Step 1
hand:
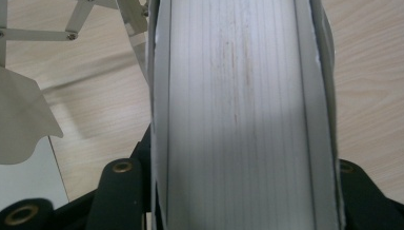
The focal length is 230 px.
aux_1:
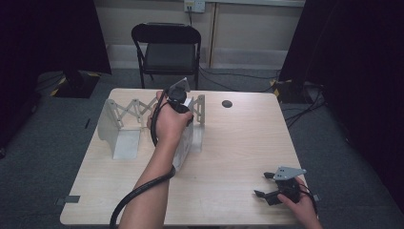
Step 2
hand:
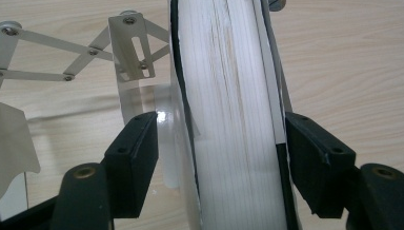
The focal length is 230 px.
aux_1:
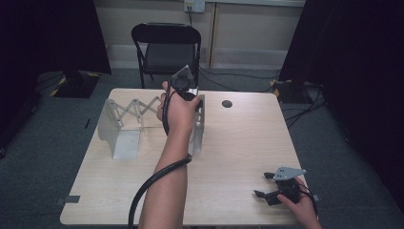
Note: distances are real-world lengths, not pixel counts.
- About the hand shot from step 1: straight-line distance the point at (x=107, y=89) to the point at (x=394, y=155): 374 mm
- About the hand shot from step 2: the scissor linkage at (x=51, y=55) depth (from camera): 293 mm
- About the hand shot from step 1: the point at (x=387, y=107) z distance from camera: 305 mm
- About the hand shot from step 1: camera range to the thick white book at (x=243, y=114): 65 mm
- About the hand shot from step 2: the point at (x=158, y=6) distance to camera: 334 mm
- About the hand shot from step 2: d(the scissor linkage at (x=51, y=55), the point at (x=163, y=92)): 155 mm
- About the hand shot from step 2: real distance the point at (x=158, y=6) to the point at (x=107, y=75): 128 mm
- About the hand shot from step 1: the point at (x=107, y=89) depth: 278 mm
